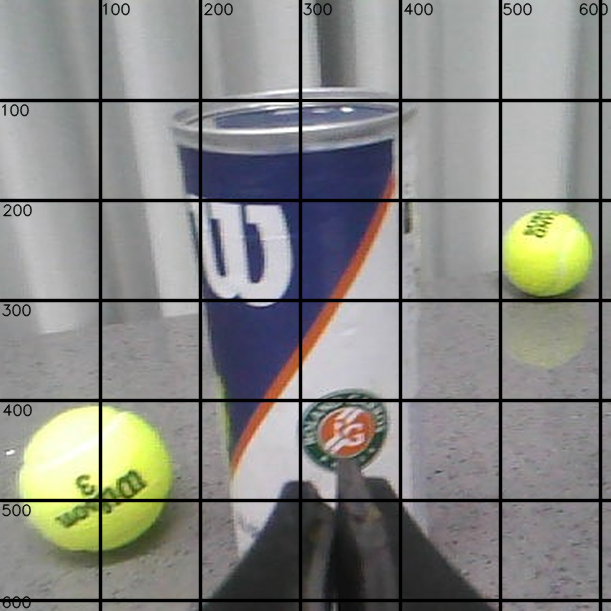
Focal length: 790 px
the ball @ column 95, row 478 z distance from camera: 347 millimeters
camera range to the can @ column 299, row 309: 226 millimeters
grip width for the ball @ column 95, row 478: 68 millimeters
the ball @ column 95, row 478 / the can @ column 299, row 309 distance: 168 millimeters
